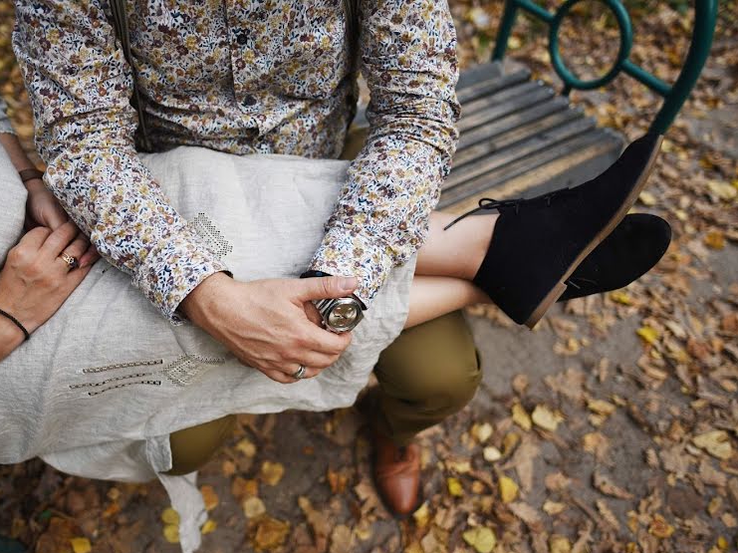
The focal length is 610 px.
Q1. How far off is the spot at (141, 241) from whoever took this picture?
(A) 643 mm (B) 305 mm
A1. (A) 643 mm

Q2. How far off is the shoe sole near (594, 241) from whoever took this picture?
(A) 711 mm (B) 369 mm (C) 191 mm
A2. (A) 711 mm

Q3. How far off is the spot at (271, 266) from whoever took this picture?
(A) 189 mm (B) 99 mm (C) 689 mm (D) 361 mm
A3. (C) 689 mm

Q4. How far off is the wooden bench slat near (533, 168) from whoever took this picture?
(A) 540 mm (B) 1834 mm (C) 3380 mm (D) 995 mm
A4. (D) 995 mm

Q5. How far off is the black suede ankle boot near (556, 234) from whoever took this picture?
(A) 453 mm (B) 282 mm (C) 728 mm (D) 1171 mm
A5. (C) 728 mm

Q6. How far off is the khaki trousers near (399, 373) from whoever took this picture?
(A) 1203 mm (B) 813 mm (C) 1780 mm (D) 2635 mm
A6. (B) 813 mm

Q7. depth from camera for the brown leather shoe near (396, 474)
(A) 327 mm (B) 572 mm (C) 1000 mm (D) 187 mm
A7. (C) 1000 mm

